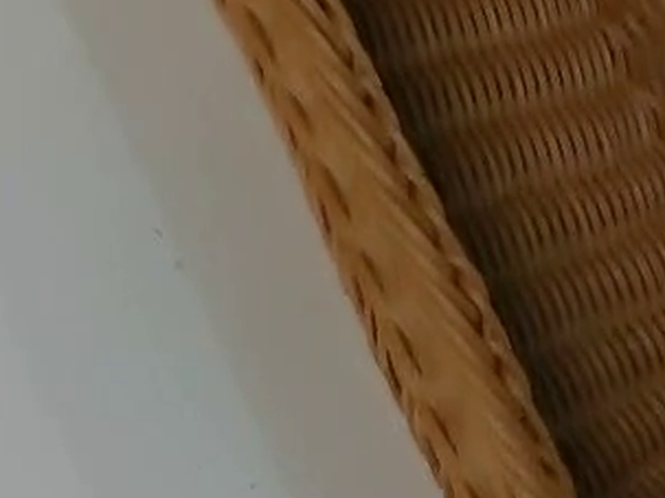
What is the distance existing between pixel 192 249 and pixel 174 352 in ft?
0.104

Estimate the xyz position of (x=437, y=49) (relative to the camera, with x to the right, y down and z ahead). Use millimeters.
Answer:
(33, -63, 435)

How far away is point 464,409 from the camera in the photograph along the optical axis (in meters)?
0.330

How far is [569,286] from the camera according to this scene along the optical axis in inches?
16.62

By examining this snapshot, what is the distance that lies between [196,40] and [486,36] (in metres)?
0.102

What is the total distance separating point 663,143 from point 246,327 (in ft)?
0.575

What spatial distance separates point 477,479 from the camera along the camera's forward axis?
339 millimetres

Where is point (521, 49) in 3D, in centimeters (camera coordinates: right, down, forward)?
(6.2, -6.5, 45.3)

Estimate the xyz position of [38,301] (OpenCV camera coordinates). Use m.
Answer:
(-0.074, 0.013, 0.339)

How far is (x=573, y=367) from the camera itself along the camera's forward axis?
0.410 m

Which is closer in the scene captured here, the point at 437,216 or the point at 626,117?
the point at 437,216

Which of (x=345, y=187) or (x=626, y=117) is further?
(x=626, y=117)

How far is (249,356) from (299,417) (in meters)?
0.022

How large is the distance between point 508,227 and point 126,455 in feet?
0.488

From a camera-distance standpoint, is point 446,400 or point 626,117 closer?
point 446,400

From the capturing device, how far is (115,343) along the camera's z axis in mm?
345

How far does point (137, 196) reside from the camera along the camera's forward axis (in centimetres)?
36.7

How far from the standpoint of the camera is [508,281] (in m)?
0.410

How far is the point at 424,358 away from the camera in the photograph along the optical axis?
1.128 feet

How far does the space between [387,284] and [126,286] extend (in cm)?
6.8

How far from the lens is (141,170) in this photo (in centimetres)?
37.1
